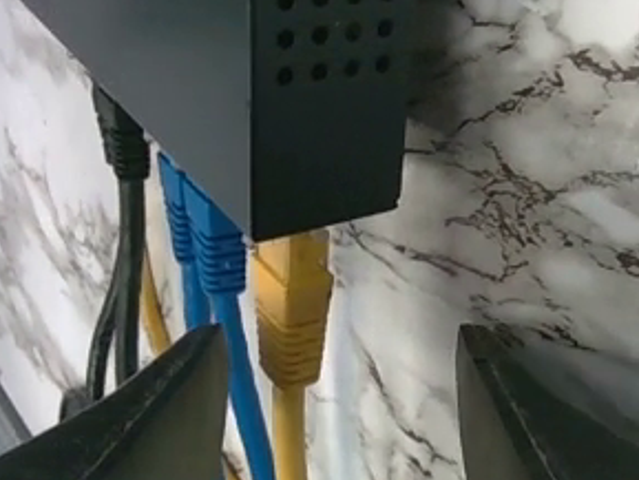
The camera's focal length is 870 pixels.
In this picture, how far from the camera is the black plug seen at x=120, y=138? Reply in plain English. The estimated depth of the black plug seen at x=120, y=138 from the camera is 21.2 centimeters.
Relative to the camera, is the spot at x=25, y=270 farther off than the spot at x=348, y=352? yes
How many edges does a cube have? Twelve edges
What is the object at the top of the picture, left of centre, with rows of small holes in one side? It is a dark, box-shaped device with a metal-looking casing.
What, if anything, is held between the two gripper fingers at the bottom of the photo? The gripper isn't holding anything; its fingers are open.
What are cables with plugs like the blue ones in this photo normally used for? They are normally used to connect devices to a wired computer network.
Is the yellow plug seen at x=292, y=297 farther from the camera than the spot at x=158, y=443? yes
